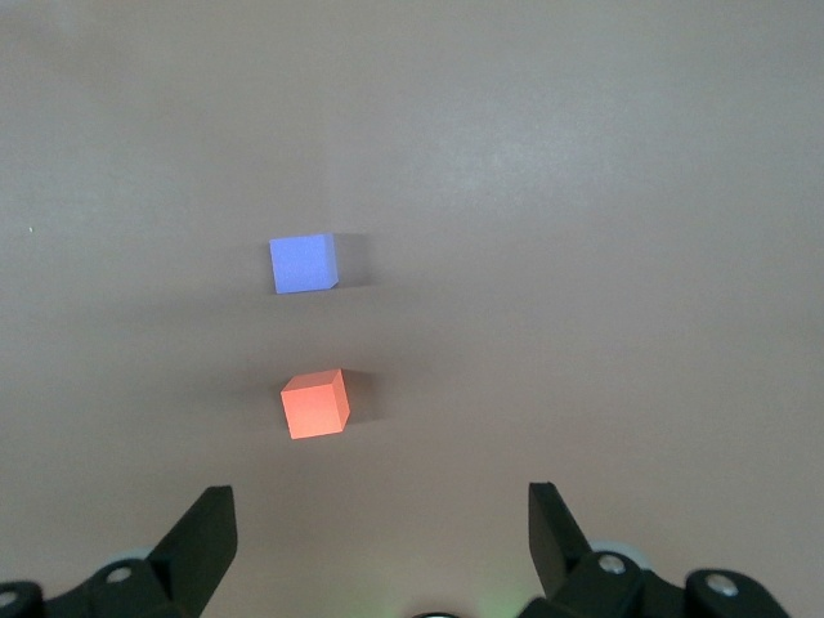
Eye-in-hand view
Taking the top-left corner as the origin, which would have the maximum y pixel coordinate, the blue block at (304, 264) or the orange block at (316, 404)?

The orange block.

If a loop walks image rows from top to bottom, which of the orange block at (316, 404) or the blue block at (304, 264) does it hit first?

The blue block.

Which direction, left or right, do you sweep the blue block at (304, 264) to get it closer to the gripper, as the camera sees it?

Right.

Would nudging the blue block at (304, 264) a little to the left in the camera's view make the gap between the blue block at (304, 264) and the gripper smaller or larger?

Larger.

